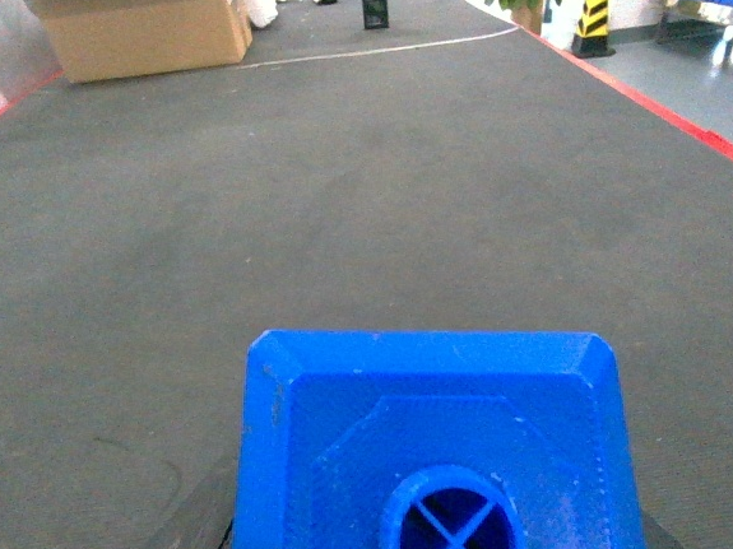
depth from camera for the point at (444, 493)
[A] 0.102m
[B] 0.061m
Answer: [B] 0.061m
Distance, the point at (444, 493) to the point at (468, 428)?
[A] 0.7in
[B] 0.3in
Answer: [B] 0.3in
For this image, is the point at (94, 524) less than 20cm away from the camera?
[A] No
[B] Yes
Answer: [A] No
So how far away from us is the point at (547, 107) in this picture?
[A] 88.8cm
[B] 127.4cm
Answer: [A] 88.8cm
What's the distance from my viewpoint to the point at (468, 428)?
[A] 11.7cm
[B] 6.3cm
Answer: [B] 6.3cm
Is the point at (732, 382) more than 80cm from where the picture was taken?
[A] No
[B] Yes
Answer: [A] No
